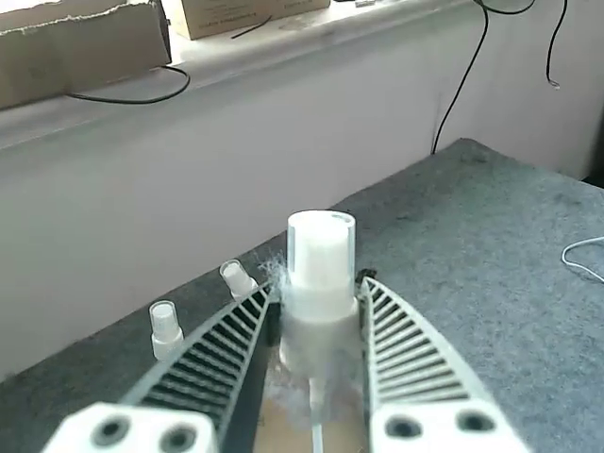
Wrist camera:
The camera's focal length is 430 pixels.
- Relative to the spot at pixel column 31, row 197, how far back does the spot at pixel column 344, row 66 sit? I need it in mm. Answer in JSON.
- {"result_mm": 157}
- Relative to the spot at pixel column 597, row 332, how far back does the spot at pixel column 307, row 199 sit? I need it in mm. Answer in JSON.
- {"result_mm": 194}
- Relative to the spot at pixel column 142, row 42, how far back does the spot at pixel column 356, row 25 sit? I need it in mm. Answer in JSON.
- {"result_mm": 163}
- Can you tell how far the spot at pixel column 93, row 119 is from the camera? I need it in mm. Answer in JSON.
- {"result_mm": 379}
